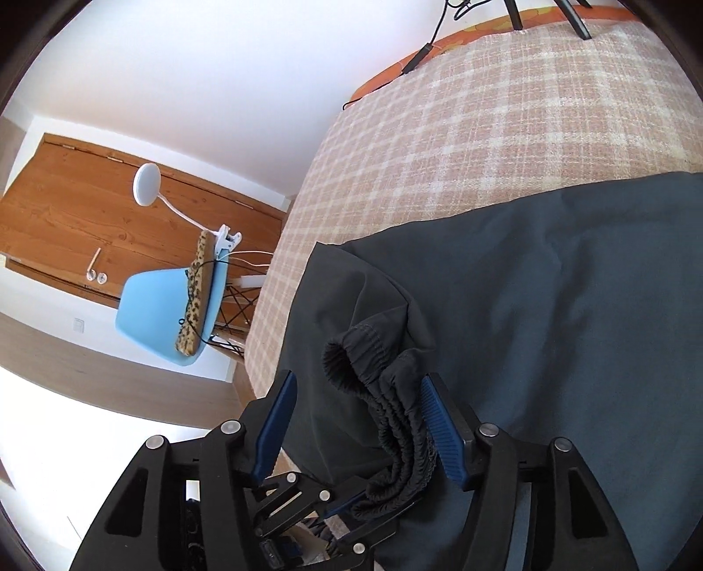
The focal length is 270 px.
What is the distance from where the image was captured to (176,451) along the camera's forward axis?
6.1cm

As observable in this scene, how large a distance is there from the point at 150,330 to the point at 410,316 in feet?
3.467

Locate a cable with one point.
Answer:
[417,57]

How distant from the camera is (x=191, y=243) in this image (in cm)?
119.6

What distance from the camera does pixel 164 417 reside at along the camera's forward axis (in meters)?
1.012

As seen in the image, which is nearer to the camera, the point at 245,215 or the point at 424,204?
the point at 424,204

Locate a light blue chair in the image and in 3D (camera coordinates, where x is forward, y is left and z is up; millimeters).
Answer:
(157, 308), at (855, 773, -14)

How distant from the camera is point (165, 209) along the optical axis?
3.624ft

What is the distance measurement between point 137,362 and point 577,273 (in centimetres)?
194.0

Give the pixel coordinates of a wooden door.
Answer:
(79, 206)

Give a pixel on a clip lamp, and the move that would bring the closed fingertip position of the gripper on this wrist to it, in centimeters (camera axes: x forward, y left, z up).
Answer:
(146,182), offset (28.5, 45.6, 30.2)

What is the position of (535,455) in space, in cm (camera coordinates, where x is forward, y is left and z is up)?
(6.1, -5.7, -4.8)

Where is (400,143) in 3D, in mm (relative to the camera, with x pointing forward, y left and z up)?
(252, -49, 174)

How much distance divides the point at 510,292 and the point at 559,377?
51mm

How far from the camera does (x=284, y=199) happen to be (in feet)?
5.430

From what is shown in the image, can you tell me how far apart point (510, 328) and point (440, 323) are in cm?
4.4

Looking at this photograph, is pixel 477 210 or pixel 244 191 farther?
pixel 244 191

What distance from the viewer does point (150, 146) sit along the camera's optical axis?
105.6 centimetres

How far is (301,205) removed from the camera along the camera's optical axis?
0.447 metres

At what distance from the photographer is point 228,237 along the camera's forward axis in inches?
29.30

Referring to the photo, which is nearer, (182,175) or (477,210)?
(477,210)
